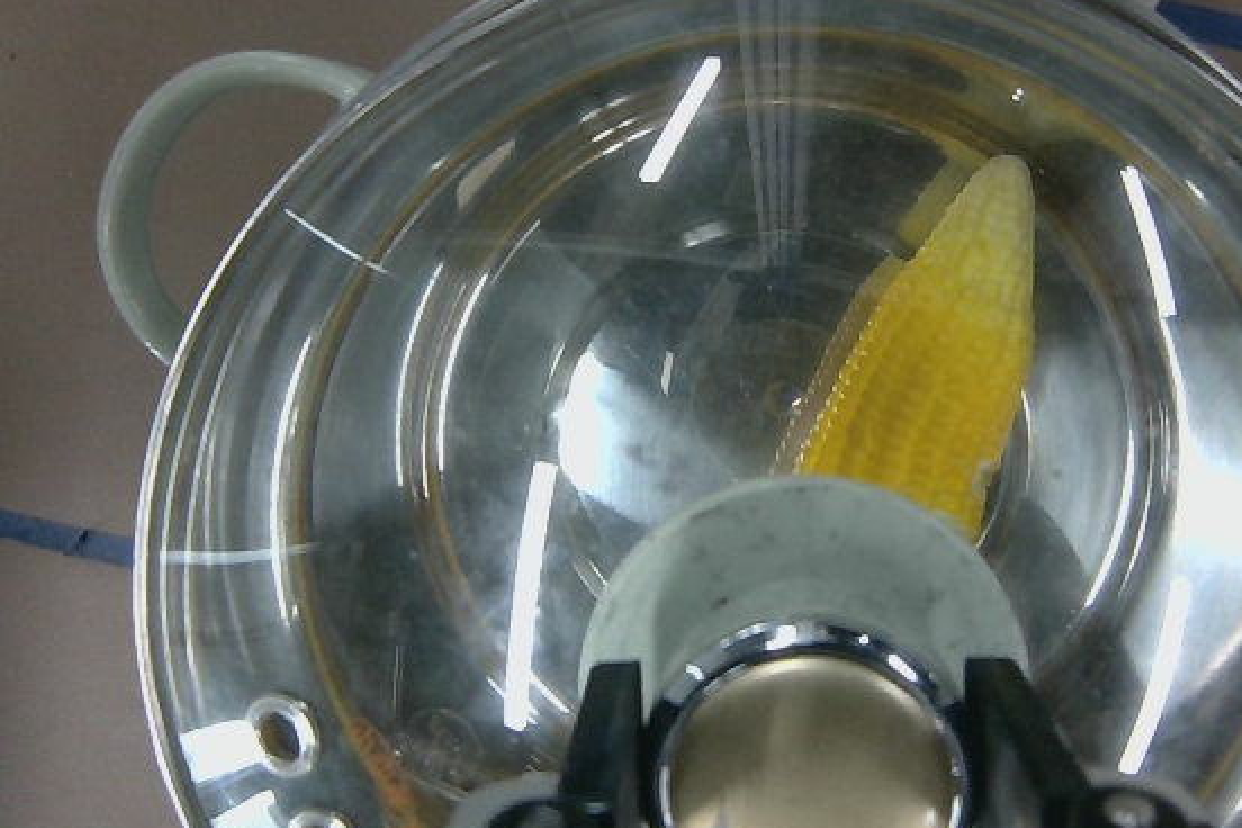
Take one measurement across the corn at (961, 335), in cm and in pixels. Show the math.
Physical size ~ 4.3 cm
Edges: (858, 297), (1029, 361)
Apparent size = sqrt((1029 - 858)**2 + (361 - 297)**2) = 183 px
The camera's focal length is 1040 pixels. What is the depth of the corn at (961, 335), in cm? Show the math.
Depth = focal length * physical size / apparent size = 1040 * 4.3 / 183 = 24.4 cm
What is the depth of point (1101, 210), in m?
0.221
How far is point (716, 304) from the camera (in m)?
0.257
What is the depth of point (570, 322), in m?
0.249
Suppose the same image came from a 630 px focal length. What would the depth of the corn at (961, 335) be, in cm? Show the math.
Depth = focal length * physical size / apparent size = 630 * 4.3 / 183 = 14.8 cm
